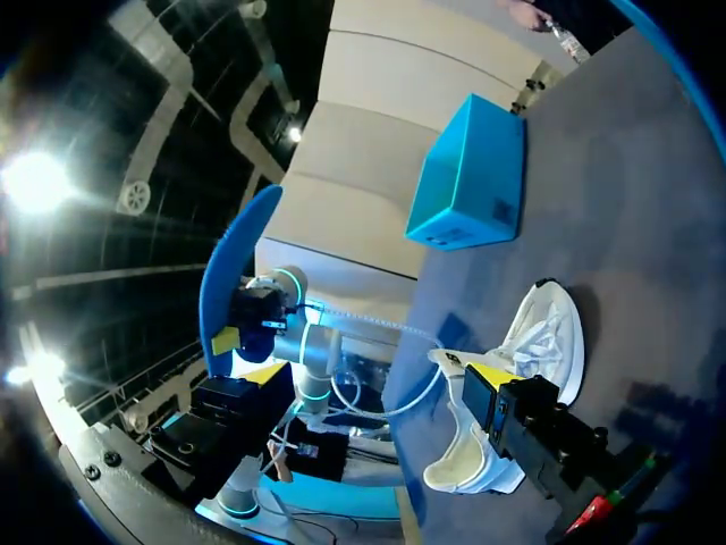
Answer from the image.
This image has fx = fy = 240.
Operator: How far apart are the spot at pixel x=535, y=369 and the spot at pixel x=357, y=249 in real space, point to point, in metres? Roughly is fine.
Robot: 1.7
Operator: the spot at pixel x=207, y=206 or the spot at pixel x=470, y=143 nearer to camera
Robot: spot at pixel x=470, y=143
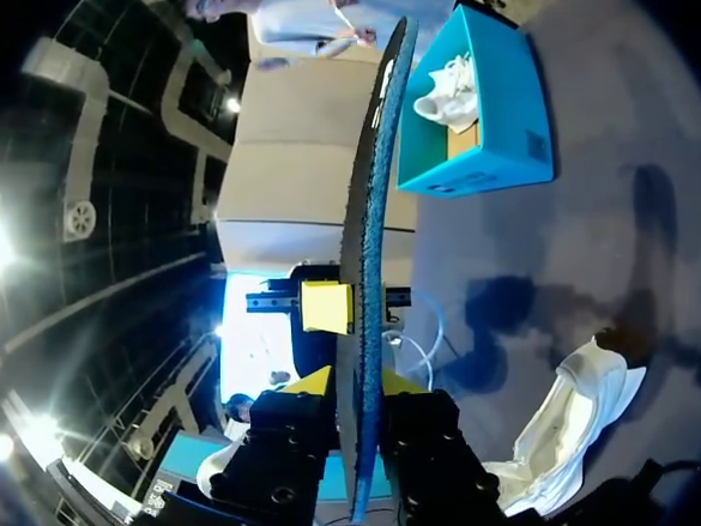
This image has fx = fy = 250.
Operator: How far apart are the spot at pixel x=470, y=116 and the spot at pixel x=569, y=277 in real space, point to point, in metres? Roughly is fine.
Robot: 0.4
Operator: the spot at pixel x=421, y=116 or the spot at pixel x=249, y=393 nearer to camera
Robot: spot at pixel x=421, y=116
